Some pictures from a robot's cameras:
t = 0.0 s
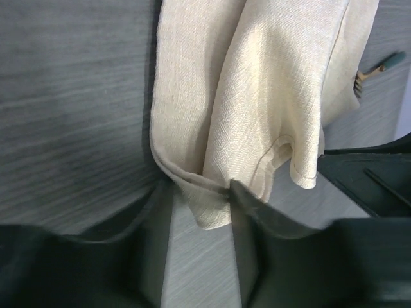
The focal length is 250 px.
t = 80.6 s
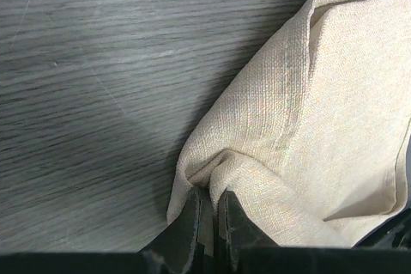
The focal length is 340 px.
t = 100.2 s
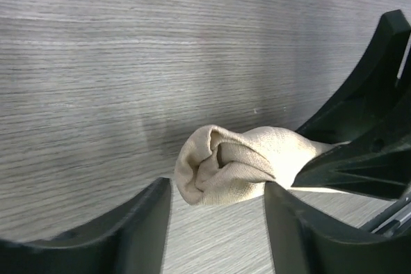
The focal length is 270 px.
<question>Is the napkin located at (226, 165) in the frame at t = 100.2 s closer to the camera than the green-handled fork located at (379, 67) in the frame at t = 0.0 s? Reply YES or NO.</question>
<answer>YES</answer>
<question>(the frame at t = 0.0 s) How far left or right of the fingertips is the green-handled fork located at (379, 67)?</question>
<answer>23.1cm to the right</answer>
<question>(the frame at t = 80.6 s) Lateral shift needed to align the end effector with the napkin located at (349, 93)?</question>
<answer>7.9cm to the right</answer>
